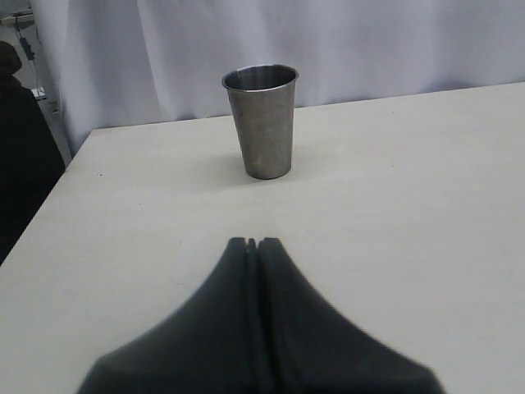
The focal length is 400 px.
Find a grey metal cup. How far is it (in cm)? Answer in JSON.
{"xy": [260, 121], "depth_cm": 45.0}
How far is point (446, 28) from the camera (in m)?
0.633
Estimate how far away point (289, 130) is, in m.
0.484
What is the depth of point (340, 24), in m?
0.619
